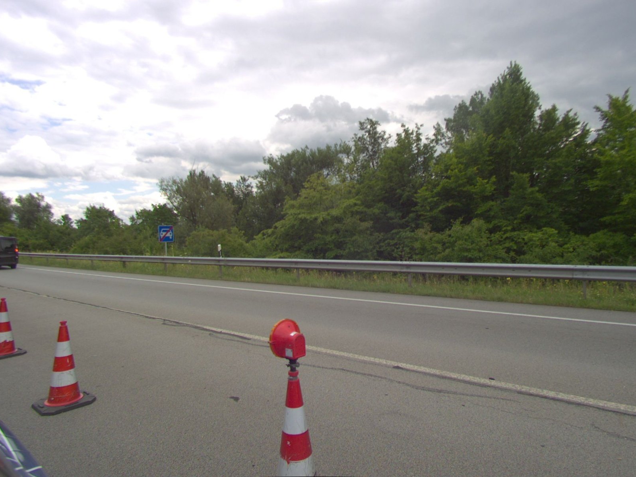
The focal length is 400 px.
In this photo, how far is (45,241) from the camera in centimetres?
5660

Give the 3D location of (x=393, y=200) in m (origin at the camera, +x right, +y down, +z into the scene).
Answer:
(3.74, -1.86, 19.71)

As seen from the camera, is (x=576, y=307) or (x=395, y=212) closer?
(x=576, y=307)

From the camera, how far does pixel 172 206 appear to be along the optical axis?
48.1 metres

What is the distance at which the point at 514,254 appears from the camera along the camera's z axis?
15.0 meters

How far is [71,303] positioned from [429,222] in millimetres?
13541

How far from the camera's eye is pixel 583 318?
6.83m

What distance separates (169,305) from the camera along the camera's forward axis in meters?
9.26

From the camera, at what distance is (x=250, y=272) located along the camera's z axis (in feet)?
55.3

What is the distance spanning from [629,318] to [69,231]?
6783cm

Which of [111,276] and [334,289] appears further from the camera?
[111,276]

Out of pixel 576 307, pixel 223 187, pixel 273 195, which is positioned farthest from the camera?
pixel 223 187

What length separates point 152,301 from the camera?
32.4ft

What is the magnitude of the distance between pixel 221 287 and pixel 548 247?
11.2 m

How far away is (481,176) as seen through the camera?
16497 millimetres

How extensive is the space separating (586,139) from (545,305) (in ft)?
32.3

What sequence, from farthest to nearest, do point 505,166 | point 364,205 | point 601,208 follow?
point 364,205, point 505,166, point 601,208

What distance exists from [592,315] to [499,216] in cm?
872

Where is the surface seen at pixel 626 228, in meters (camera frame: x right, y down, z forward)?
(11.86, -0.37, 15.30)

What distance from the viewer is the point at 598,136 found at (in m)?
14.0

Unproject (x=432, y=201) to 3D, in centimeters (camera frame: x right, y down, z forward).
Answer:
(462, -145, 1600)

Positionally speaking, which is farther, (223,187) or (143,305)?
(223,187)

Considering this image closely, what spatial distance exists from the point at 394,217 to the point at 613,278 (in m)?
10.8
